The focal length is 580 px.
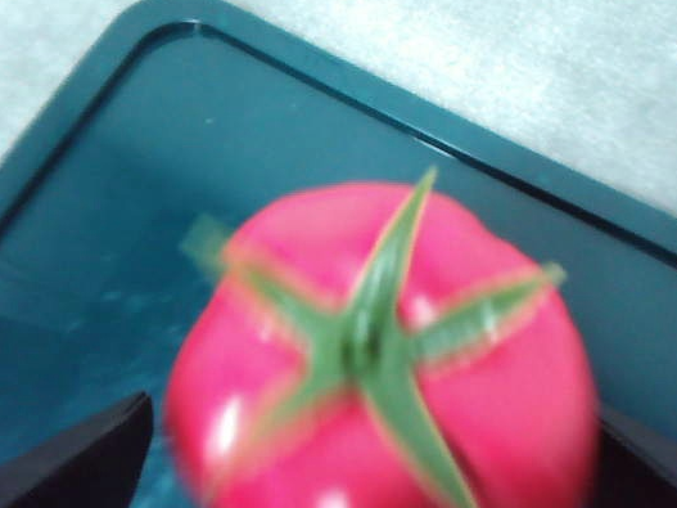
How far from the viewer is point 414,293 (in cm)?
8.9

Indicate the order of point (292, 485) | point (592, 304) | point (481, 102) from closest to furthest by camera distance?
point (292, 485)
point (592, 304)
point (481, 102)

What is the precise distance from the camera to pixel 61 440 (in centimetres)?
10.0

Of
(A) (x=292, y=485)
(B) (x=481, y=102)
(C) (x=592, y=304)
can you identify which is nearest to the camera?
(A) (x=292, y=485)

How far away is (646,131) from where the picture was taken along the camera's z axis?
6.48 inches

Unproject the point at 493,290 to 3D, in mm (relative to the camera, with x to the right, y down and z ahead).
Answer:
(24, 6, 90)

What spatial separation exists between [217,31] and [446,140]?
78mm

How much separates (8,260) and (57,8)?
0.09 m

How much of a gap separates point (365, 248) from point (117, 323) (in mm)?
94

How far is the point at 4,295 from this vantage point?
16.4 cm

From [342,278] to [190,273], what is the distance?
0.268 ft

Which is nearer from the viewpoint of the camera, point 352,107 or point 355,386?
point 355,386

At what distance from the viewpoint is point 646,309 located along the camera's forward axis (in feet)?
0.49

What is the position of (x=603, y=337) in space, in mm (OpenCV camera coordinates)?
(68, 22, 147)

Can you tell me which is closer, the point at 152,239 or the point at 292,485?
the point at 292,485

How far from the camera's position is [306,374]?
8.6 centimetres

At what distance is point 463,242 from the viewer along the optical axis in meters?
0.09

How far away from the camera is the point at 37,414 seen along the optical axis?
15.4 centimetres

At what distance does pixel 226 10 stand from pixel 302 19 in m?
0.02

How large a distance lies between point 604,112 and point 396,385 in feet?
0.40

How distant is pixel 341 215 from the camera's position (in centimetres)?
9.8

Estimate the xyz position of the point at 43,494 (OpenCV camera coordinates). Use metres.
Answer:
(-0.044, 0.036, 0.087)

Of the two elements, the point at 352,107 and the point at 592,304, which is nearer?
the point at 592,304
